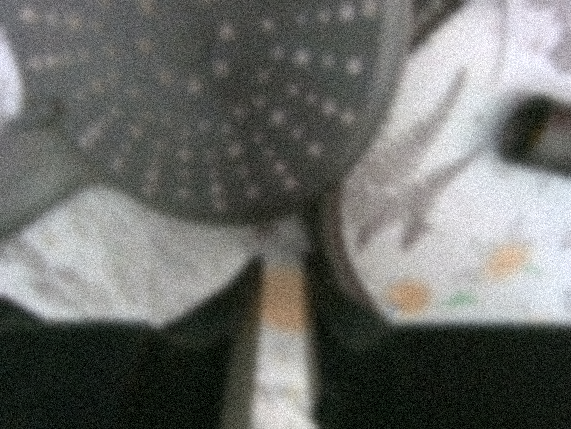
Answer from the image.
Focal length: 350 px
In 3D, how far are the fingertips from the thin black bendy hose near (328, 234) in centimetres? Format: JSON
{"answer_cm": 2.7}
